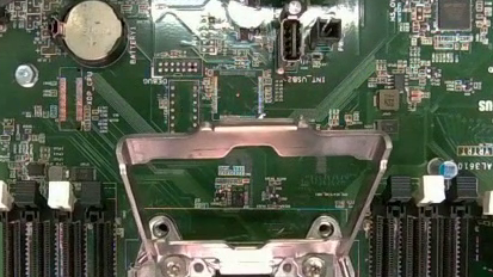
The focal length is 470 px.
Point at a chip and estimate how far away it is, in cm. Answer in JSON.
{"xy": [455, 18], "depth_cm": 16.0}
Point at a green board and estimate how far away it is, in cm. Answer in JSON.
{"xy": [472, 108], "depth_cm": 16.1}
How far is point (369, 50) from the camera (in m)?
0.161
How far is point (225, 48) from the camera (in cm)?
16.1
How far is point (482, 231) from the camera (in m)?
0.149
